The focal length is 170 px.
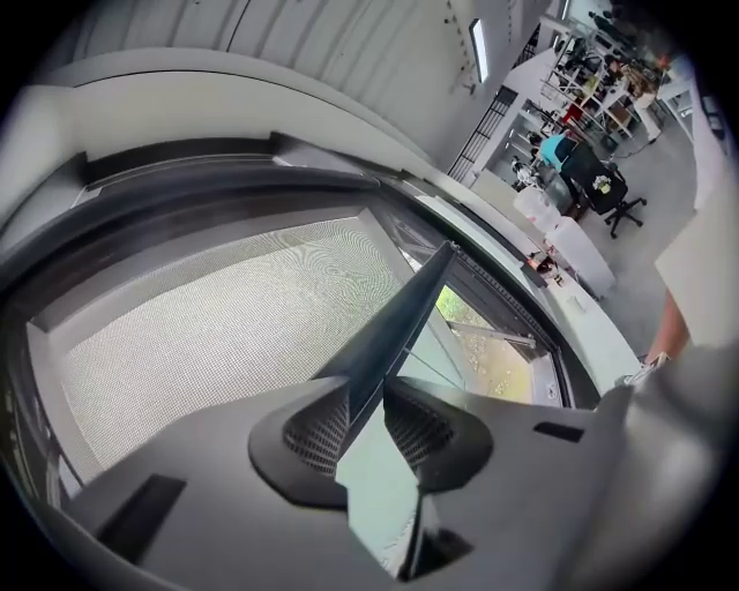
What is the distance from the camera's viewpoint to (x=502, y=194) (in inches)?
77.59

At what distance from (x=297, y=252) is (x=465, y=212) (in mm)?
2136

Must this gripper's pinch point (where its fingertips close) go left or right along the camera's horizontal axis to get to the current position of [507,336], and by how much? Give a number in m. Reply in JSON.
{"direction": "right", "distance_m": 0.440}

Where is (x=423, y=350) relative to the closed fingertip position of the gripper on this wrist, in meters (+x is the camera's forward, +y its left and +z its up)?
(0.388, -0.160, -0.120)

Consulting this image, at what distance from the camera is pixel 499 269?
0.429m

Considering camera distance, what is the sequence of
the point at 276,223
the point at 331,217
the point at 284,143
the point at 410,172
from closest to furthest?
the point at 276,223
the point at 331,217
the point at 284,143
the point at 410,172

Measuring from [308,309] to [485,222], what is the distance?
3.083m

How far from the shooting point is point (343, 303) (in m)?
0.388

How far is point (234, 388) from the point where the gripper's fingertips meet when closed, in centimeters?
23.3

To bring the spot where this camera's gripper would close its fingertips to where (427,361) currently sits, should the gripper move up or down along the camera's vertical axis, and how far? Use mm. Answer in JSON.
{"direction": "down", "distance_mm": 154}

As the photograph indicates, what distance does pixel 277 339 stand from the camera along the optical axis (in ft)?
0.881

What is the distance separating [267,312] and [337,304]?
5.82 inches

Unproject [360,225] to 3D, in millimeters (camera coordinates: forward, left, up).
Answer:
(553, 22, 223)

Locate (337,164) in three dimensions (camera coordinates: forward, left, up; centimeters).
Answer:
(56.0, 11.1, 48.2)

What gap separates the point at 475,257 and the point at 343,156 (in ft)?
4.393

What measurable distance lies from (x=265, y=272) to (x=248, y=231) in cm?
8.4

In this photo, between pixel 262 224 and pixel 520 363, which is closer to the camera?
pixel 262 224

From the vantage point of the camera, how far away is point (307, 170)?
30.6cm

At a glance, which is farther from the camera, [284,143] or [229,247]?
[284,143]

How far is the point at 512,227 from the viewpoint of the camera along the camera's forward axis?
2.108m

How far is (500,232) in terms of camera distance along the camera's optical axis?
2.267 meters

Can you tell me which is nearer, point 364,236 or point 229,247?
point 229,247

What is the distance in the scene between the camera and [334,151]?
3.578ft

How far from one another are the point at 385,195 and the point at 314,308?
1.358 ft

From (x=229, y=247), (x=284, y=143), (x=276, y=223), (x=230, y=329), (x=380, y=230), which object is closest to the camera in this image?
(x=230, y=329)

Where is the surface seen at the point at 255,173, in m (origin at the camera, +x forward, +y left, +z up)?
(0.219, 0.180, 0.192)

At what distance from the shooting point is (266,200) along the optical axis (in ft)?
0.830
